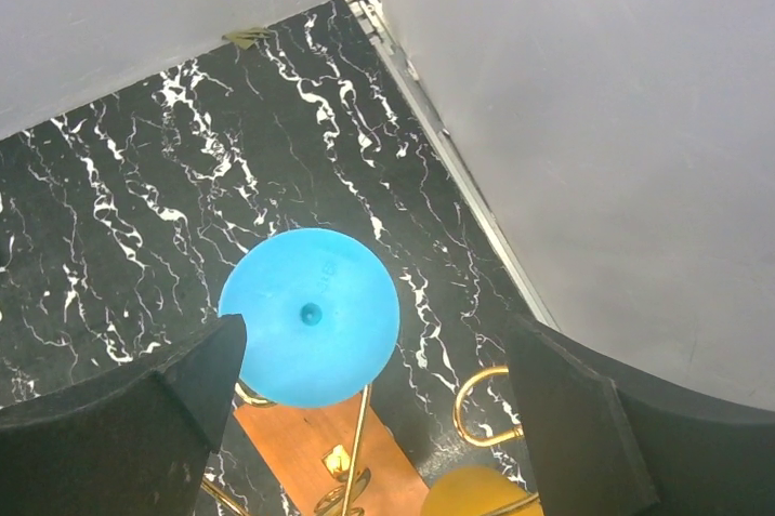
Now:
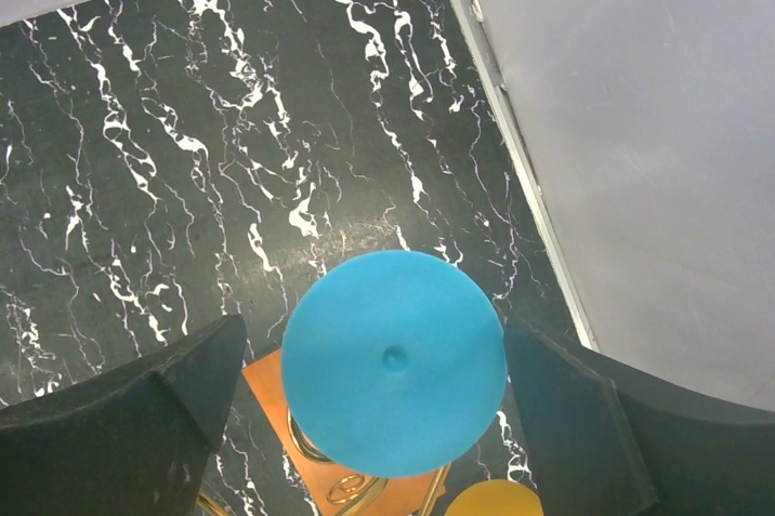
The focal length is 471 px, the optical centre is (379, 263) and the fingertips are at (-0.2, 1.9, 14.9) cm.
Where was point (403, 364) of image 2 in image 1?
[318, 318]
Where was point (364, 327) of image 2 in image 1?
[283, 291]
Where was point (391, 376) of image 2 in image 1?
[309, 328]
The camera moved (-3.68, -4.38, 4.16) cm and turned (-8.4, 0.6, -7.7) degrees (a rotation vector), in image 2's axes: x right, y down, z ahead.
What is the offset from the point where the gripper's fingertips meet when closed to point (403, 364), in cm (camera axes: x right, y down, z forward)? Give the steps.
In image 1: (318, 318)
Lens distortion: small
Corrected for the turn = (318, 318) rotated by (8.4, -0.6, 7.7) degrees = (311, 240)
Parallax in y = 240 - 364 = -124 px
Pixels from centre = 240 - 263 = -23 px
Depth = (focal length × move down - pixels from centre × move ahead) / parallax = (471 × (-4.38) - (-23) × 4.16) / (-124) = (-2062.98 - (-95.68)) / (-124) = -1967.3 / (-124) = 15.9 cm
Right of the camera = (x - centre x) × depth / focal length = (403 - 379) × 15.9 / 471 = 0.8 cm
Down from the camera = (y - centre y) × depth / focal length = (364 - 263) × 15.9 / 471 = 3.4 cm
From the fingertips = (right, down, depth) - fingertips = (0.8, 3.4, 15.9) - (-0.2, 1.9, 14.9) = (1.0, 1.5, 1.0) cm
If I closed now, would that point be between the fingertips? maybe
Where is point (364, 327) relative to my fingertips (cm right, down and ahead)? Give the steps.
In image 1: (283, 291)
Lens distortion: small
Corrected for the turn = (283, 291) rotated by (8.4, -0.6, 7.7) degrees = (279, 208)
Parallax in y = 208 - 327 = -119 px
Pixels from centre = 208 - 263 = -55 px
Depth = (focal length × move down - pixels from centre × move ahead) / parallax = (471 × (-4.38) - (-55) × 4.16) / (-119) = (-2062.98 - (-228.8)) / (-119) = -1834.18 / (-119) = 15.4 cm
Right of the camera = (x - centre x) × depth / focal length = (364 - 379) × 15.4 / 471 = -0.5 cm
Down from the camera = (y - centre y) × depth / focal length = (327 - 263) × 15.4 / 471 = 2.1 cm
From the fingertips = (right, down, depth) - fingertips = (-0.5, 2.1, 15.4) - (-0.2, 1.9, 14.9) = (-0.3, 0.2, 0.5) cm
If I closed now, would that point be between the fingertips? yes
